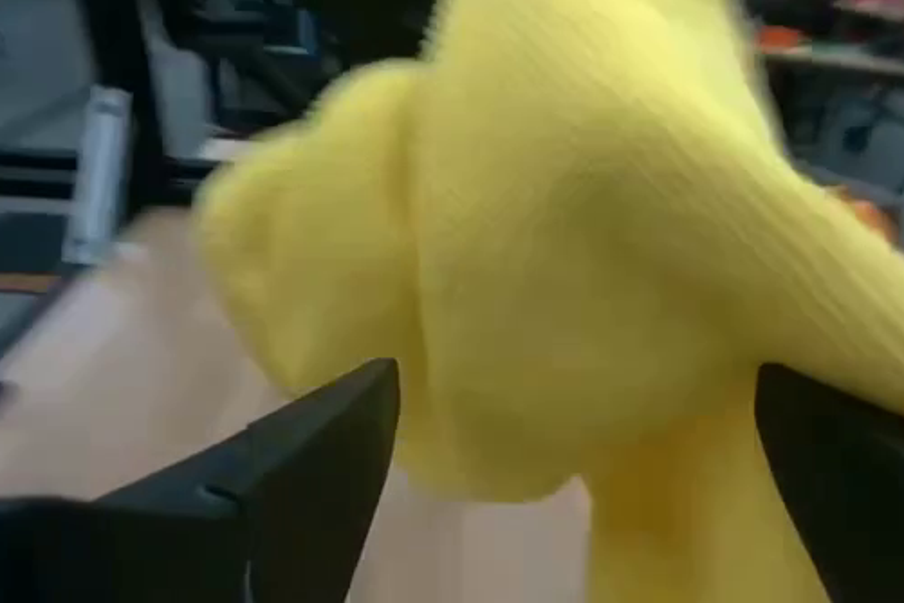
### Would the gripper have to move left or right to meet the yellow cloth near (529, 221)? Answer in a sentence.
I'd say left.

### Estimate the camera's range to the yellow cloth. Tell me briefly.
Looks like 9.5 centimetres.

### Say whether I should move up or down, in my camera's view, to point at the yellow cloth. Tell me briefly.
Up, in the camera frame.

